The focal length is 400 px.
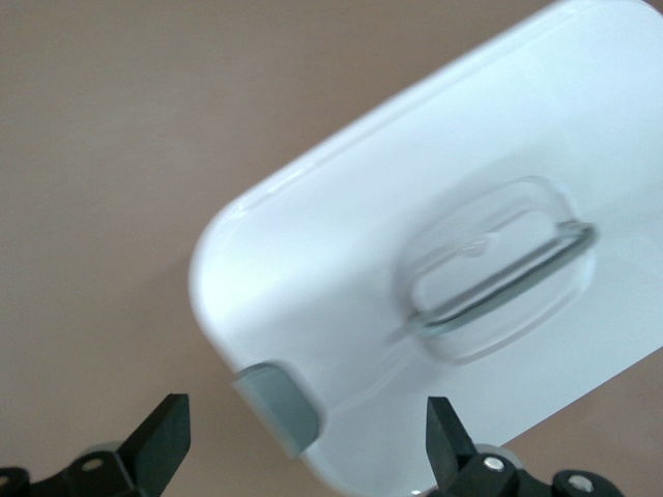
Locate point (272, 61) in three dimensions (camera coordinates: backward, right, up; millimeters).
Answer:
(-338, -52, 162)

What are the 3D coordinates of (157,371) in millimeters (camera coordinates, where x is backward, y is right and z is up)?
(-393, -174, -116)

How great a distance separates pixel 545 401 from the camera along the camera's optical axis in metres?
0.279

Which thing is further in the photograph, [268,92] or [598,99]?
[268,92]

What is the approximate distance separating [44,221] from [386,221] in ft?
0.990

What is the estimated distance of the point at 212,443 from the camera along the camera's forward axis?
42.2cm

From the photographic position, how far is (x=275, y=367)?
9.68 inches

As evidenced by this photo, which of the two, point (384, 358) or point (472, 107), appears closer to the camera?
point (472, 107)

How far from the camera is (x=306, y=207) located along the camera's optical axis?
227 millimetres

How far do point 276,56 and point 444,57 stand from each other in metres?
0.148

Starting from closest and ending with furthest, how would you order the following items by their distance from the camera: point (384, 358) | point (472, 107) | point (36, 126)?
1. point (472, 107)
2. point (384, 358)
3. point (36, 126)

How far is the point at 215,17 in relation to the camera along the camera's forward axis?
1.063 feet

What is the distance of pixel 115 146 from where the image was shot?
1.105 feet

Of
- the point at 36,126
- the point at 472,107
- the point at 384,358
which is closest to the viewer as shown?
the point at 472,107

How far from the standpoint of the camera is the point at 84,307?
1.205 feet

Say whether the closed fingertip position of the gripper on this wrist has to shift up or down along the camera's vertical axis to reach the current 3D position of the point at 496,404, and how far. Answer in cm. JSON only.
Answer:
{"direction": "down", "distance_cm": 4.2}

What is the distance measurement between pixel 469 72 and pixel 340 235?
0.116 meters

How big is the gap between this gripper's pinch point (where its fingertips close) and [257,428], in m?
0.297

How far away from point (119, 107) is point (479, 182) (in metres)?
0.290

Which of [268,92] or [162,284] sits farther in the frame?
[162,284]

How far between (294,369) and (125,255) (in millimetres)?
210

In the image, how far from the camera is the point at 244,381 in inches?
9.61

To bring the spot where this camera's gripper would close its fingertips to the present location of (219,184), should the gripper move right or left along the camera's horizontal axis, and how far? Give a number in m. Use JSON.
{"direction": "left", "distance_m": 0.093}

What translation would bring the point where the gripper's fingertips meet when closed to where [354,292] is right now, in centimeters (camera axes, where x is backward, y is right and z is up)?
(-7.9, 2.2, 3.8)

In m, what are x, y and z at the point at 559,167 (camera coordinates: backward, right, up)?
(-0.249, 0.140, 0.054)

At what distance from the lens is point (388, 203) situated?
23.4 cm

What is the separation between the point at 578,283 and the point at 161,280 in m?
0.340
